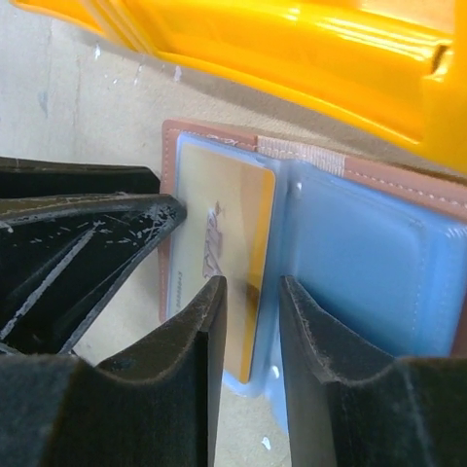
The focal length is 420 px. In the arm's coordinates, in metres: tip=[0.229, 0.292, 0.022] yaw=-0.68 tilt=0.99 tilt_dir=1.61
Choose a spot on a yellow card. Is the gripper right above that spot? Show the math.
Yellow card: at (224, 189)
Where the gripper would land: (257, 282)
Error right in the image ≈ -0.018 m
Error up in the image ≈ 0.032 m
Image right, in the arm's axes = (cos(yaw), sin(yaw)) = (cos(-0.68), sin(-0.68)) = (0.778, -0.629)
Image up, in the arm's axes = (-sin(yaw), cos(yaw)) = (0.629, 0.778)
Move = error right × image right + error up × image up = -0.018 × (0.778, -0.629) + 0.032 × (0.629, 0.778) = (0.006, 0.036) m
Goal = tip + move = (0.229, 0.292) + (0.006, 0.036) = (0.235, 0.328) m
Length of the move = √(0.006² + 0.036²) = 0.036 m
Lined up (within 0.02 m)? 0.036 ≥ 0.02, so no
